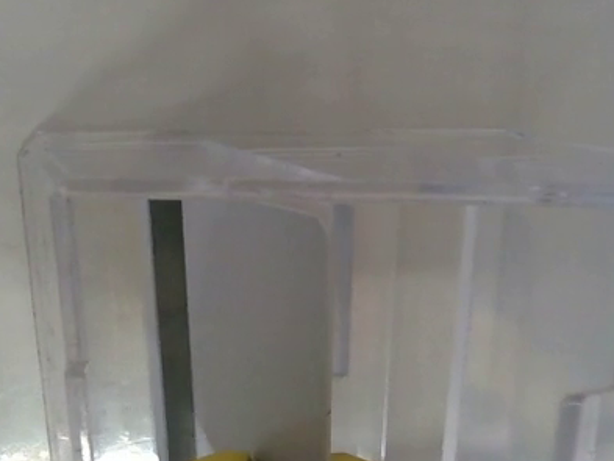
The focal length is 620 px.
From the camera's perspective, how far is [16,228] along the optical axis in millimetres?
115

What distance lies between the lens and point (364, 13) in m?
0.115

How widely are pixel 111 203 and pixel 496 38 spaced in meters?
0.079

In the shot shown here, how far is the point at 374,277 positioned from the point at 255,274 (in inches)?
1.81

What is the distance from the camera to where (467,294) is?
0.422 feet

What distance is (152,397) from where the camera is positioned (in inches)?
4.76

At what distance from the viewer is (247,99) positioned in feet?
0.378

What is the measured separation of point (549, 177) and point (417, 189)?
27mm

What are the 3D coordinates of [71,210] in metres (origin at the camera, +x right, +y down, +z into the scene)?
(-0.045, -0.004, 0.115)

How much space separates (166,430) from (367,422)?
0.143 feet

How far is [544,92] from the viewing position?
0.400ft

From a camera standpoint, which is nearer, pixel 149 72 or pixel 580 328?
pixel 149 72

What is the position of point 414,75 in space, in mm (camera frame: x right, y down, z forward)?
(20, -29, 118)

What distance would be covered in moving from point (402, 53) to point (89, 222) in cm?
6.7

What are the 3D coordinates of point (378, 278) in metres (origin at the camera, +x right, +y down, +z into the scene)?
(0.014, 0.010, 0.125)

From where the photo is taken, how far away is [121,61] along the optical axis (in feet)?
0.364

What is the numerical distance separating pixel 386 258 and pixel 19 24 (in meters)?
0.081

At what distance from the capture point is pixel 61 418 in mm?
124

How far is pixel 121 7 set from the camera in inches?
4.29

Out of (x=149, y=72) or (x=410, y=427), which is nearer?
(x=149, y=72)
